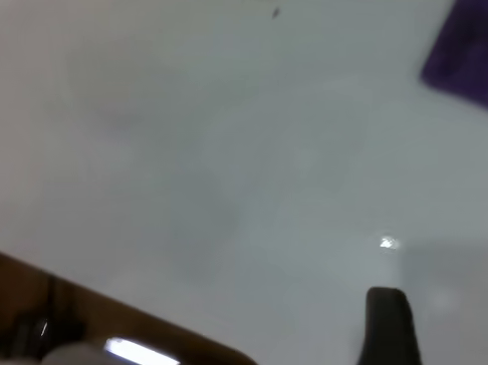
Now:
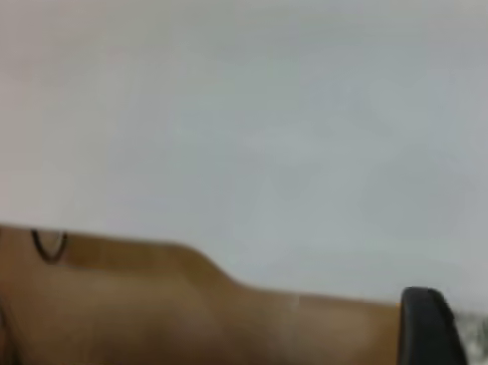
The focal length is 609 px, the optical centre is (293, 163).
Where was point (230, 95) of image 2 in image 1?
[320, 213]
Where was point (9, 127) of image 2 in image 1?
[96, 190]
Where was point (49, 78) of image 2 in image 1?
[145, 149]
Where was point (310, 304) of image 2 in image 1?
out of view
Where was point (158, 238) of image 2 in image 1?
[215, 343]
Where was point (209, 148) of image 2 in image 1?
[286, 263]
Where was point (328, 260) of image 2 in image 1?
out of view
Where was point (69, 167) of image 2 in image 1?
[145, 246]
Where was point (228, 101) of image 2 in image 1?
[317, 218]
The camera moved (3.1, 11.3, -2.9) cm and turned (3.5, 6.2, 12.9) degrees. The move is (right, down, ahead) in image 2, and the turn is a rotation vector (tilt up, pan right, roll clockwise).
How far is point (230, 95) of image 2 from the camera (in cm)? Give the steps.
Same point in image 1: (320, 213)
Lens distortion: small
With the camera's turn undone = (320, 213) rotated by (-3.5, -6.2, -12.9) degrees = (269, 250)
Disparity in y = 250 - 95 = 155 px
Pixels from centre = 250 - 163 = 87 px
Depth = (focal length * move down - pixels from centre * move ahead) / disparity = (609 * 11.3 - 87 * (-2.9)) / 155 = (6881.7 - (-252.3)) / 155 = 7134 / 155 = 46.0 cm
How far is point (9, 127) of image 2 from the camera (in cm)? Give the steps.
Same point in image 1: (96, 190)
Lens distortion: small
With the camera's turn undone = (96, 190) rotated by (-3.5, -6.2, -12.9) degrees = (35, 282)
Disparity in y = 282 - 127 = 155 px
Pixels from centre = 282 - 163 = 119 px
Depth = (focal length * move down - pixels from centre * move ahead) / disparity = (609 * 11.3 - 119 * (-2.9)) / 155 = (6881.7 - (-345.1)) / 155 = 7226.8 / 155 = 46.6 cm
